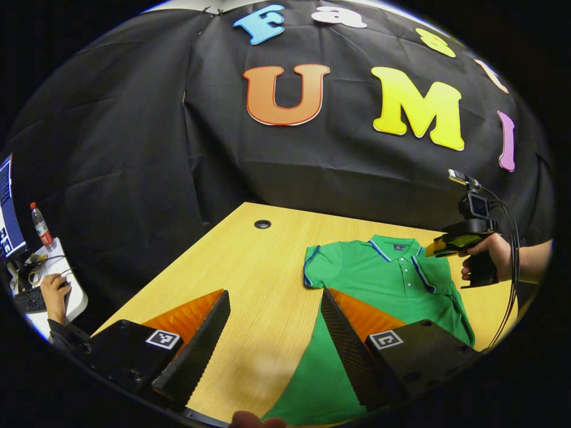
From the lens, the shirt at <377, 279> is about 36.2 centimetres away.
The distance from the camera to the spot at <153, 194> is 57.3 centimetres.
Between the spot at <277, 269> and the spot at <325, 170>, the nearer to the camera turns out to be the spot at <277, 269>.
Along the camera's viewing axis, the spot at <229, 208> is 78.1 centimetres out.
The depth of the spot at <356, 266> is 40.9 centimetres.
